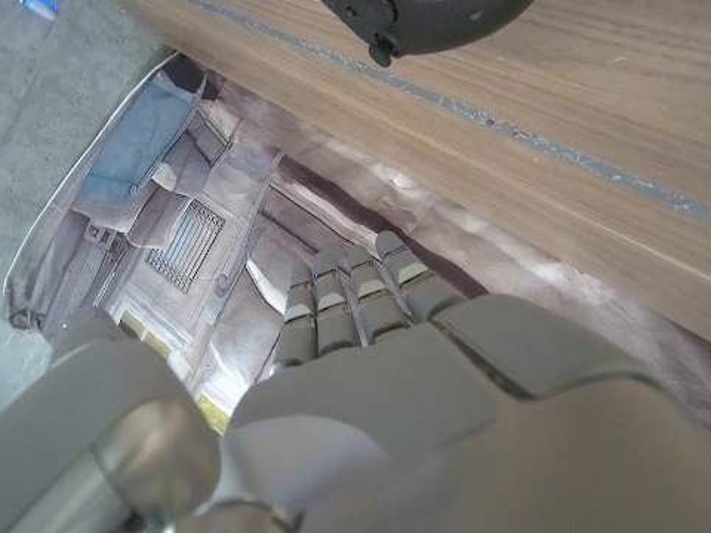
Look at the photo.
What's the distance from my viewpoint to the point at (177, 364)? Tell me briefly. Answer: Maybe 70.6 centimeters.
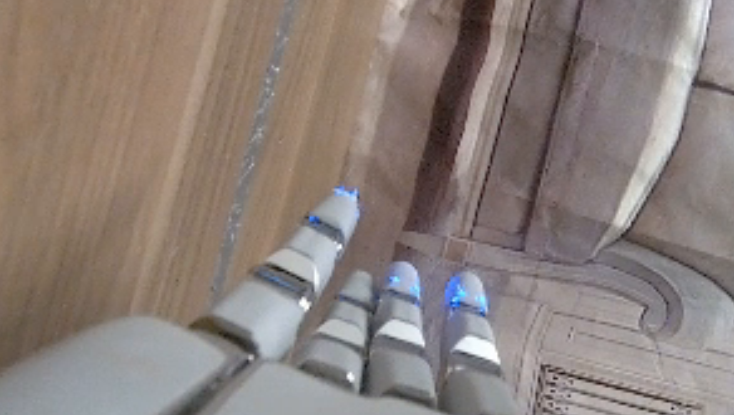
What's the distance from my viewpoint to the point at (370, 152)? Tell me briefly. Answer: Maybe 58.5 centimeters.
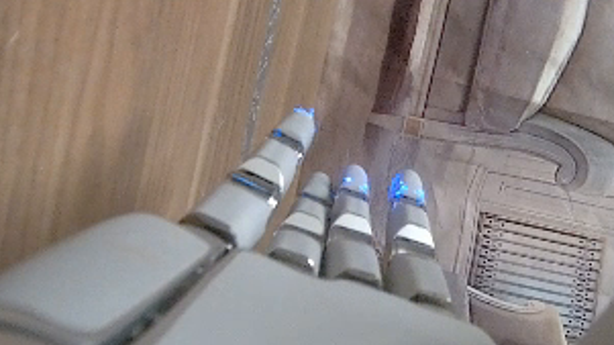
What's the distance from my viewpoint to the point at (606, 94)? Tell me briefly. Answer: Maybe 50.8 centimeters.
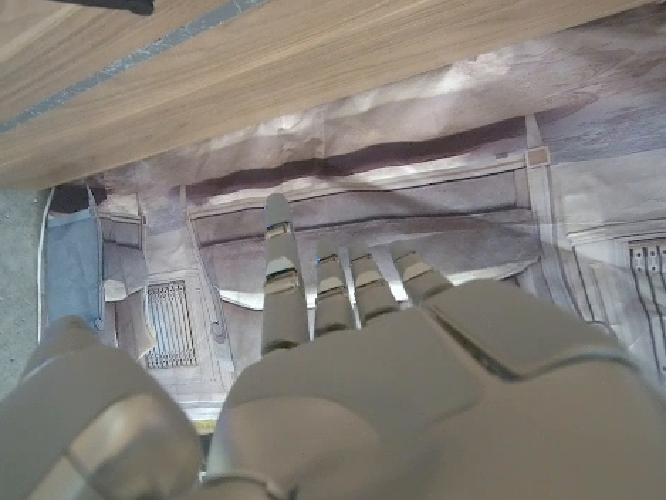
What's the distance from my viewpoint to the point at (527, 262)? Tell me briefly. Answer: Maybe 46.9 centimeters.
